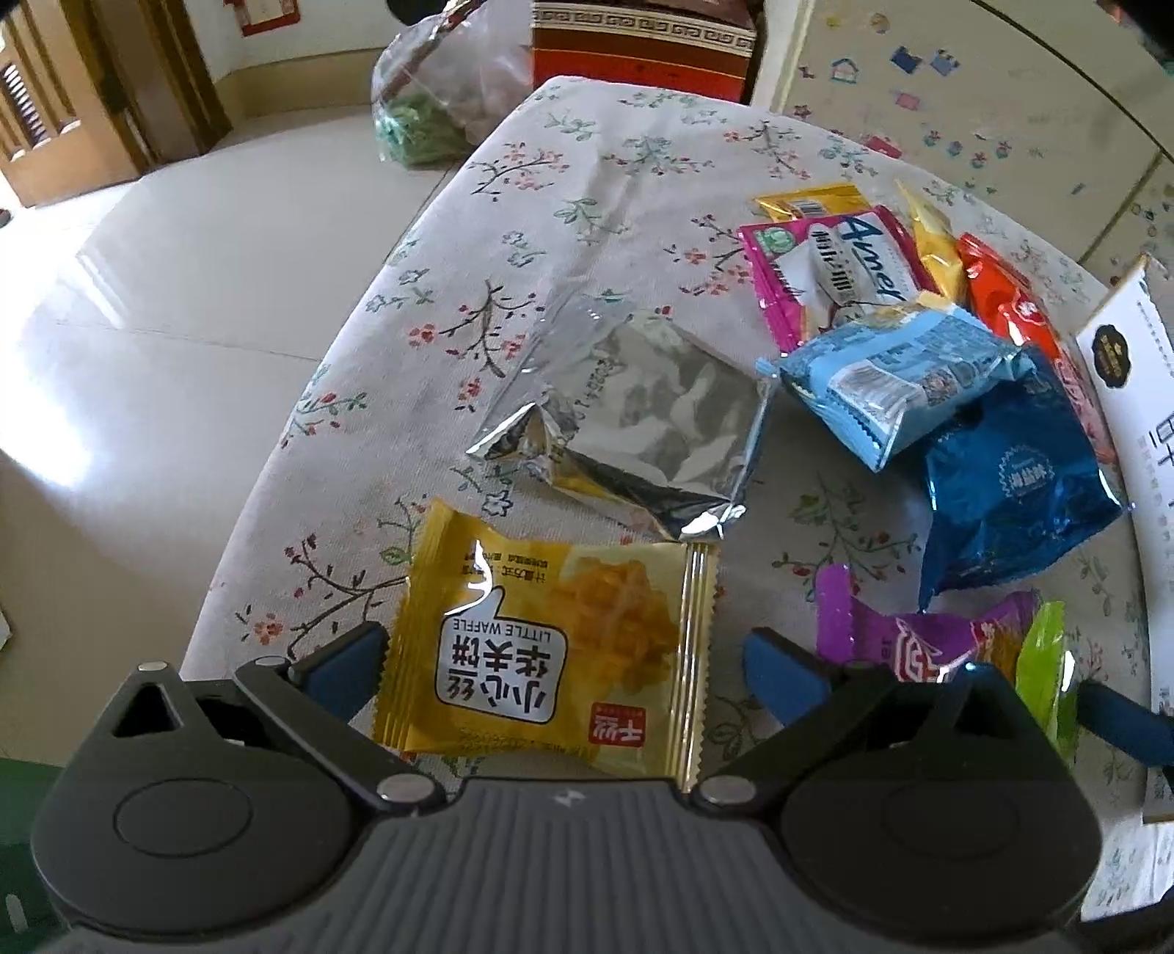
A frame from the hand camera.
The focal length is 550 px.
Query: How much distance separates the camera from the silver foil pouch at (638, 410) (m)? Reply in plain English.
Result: The camera is separated from the silver foil pouch at (638, 410) by 0.148 m.
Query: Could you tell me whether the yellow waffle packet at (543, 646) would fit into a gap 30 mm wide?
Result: no
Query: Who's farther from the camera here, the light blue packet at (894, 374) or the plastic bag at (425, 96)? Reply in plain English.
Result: Between the light blue packet at (894, 374) and the plastic bag at (425, 96), the object deeper in the scene is the plastic bag.
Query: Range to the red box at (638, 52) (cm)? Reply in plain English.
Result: The red box at (638, 52) lies at roughly 37.7 cm from the camera.
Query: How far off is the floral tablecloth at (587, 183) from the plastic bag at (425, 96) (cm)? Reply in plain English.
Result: Measured in 3D, the distance from the plastic bag at (425, 96) to the floral tablecloth at (587, 183) is 54.9 cm.
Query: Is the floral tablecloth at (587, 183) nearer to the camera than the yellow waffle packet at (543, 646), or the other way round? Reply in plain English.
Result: When the yellow waffle packet at (543, 646) and the floral tablecloth at (587, 183) are compared by distance to the camera, the closer is the yellow waffle packet.
